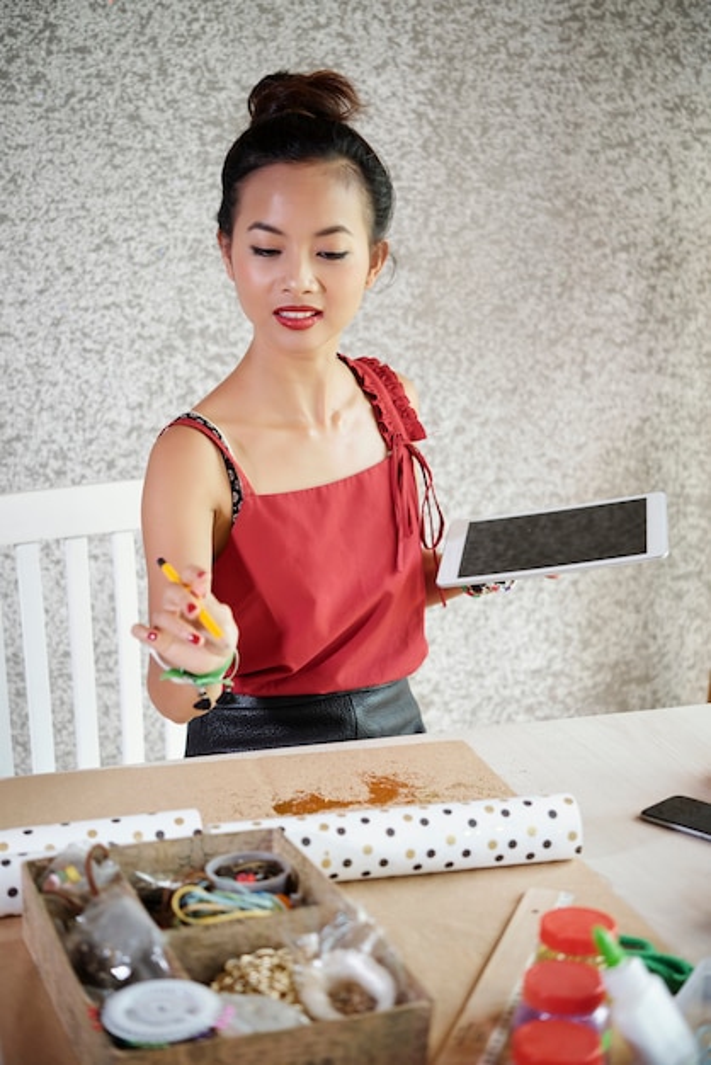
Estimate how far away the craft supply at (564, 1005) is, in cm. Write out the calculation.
Edge pixels: (558, 959), (558, 1064)
Real size ≈ 6.3 cm
Size in pixels = 1064 - 959 = 105 px
Focal length ≈ 1390 px
Depth = focal length × real size / size in pixels = 1390 × 6.3 / 105 = 83.4 cm
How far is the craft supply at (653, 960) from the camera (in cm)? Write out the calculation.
Edge pixels: (620, 935), (681, 989)
Real size ≈ 5.8 cm
Size in pixels = √((681 - 620)² + (989 - 935)²) = 81 px
Depth = focal length × real size / size in pixels = 1390 × 5.8 / 81 = 99.5 cm
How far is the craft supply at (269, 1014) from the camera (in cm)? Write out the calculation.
Edge pixels: (219, 1019), (310, 1021)
Real size ≈ 5.4 cm
Size in pixels = √((310 - 219)² + (1021 - 1019)²) = 91 px
Depth = focal length × real size / size in pixels = 1390 × 5.4 / 91 = 82.5 cm
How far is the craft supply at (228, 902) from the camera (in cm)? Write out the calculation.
Edge pixels: (170, 904), (286, 904)
Real size ≈ 7.9 cm
Size in pixels = 286 - 170 = 116 px
Depth = focal length × real size / size in pixels = 1390 × 7.9 / 116 = 94.7 cm
